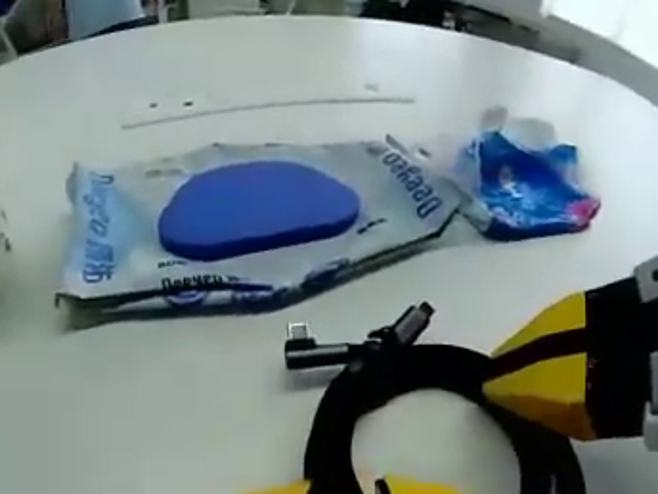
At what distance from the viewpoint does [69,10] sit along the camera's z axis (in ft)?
5.047

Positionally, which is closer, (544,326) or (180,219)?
(544,326)

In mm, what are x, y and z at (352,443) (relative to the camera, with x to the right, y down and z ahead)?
(9, 69, 132)

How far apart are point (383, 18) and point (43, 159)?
2549 millimetres

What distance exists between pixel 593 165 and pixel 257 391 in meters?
0.438

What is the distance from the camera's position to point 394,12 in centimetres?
226.6

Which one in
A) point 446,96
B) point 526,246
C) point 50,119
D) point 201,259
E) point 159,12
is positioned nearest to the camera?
point 201,259

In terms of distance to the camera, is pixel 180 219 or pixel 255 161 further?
pixel 255 161

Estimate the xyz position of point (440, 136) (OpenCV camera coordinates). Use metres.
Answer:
(0.099, -0.102, 0.348)

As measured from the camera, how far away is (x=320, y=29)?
0.698m

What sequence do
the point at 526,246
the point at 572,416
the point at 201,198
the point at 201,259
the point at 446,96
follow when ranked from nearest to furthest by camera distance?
the point at 572,416, the point at 201,259, the point at 201,198, the point at 526,246, the point at 446,96

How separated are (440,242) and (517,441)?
4.83 inches

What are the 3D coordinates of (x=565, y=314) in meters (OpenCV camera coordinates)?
(0.088, 0.022, 0.131)

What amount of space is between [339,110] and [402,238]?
0.198m

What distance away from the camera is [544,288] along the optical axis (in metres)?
0.211

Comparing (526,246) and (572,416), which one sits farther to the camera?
(526,246)

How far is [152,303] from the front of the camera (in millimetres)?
164

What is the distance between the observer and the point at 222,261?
0.624ft

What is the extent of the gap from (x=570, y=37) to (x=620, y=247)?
2516mm

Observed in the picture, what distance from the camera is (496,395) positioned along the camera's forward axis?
5.24 inches

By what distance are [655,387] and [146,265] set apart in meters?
0.205

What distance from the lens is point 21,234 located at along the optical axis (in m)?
0.199

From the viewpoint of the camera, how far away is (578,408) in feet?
0.330
